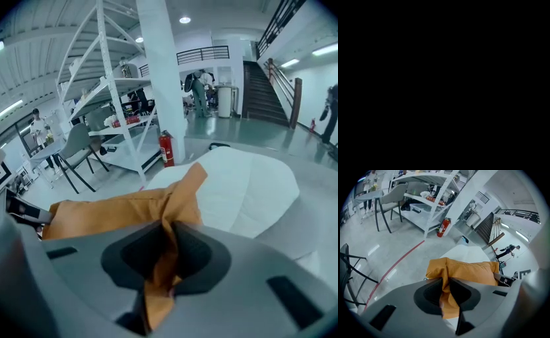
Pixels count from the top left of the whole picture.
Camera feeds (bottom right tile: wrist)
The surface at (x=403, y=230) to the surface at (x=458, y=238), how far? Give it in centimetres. 128.1 cm.
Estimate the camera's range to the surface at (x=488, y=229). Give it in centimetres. 271.6 cm.
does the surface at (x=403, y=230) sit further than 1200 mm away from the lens No.
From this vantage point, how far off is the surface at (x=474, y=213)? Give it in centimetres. 180.6 cm.
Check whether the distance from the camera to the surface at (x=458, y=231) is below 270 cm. Yes.
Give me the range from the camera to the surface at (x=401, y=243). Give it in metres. 0.629 m.
